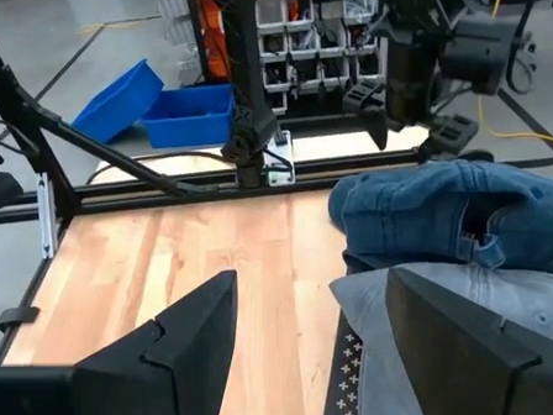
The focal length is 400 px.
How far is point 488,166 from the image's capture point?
27.9 centimetres

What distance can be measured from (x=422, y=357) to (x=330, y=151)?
0.80m

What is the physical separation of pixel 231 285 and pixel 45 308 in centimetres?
65.9

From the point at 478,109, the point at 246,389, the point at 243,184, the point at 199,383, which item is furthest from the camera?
the point at 478,109

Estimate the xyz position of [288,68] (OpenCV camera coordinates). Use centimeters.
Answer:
(6.5, -79.3, 230.5)

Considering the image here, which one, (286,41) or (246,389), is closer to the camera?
(246,389)

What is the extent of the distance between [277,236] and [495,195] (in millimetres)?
446

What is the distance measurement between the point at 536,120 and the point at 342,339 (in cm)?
255.3

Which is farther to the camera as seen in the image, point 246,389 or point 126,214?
point 126,214

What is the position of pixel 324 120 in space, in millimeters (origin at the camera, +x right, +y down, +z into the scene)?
(284, -522, 2427)

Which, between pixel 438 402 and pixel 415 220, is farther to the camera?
pixel 415 220

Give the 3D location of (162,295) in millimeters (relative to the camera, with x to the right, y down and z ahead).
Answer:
(-180, 139, 622)

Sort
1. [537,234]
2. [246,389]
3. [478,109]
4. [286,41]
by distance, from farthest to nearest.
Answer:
[478,109]
[286,41]
[246,389]
[537,234]

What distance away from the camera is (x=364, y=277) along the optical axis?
1.032ft

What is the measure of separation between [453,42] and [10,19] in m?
6.45

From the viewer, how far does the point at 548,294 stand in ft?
0.78

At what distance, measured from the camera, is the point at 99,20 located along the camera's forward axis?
4795mm

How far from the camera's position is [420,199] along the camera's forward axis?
0.999 ft

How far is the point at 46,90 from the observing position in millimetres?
3396

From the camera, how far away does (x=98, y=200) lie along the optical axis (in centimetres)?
80.6

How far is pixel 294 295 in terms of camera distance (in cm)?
59.7

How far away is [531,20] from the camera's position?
3541mm

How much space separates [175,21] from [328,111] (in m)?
1.24
